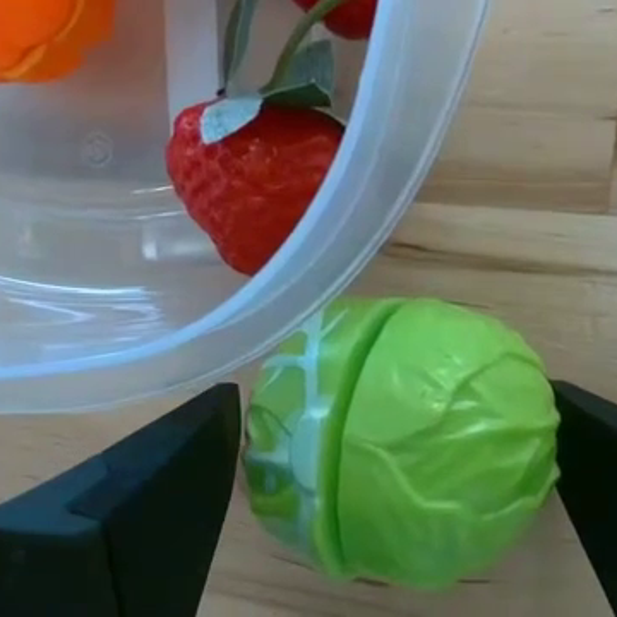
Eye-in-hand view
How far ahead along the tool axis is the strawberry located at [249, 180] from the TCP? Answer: about 0.9cm
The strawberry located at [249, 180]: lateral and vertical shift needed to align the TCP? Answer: left by 2.8cm, then up by 4.2cm
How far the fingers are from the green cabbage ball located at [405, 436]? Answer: about 2.8cm
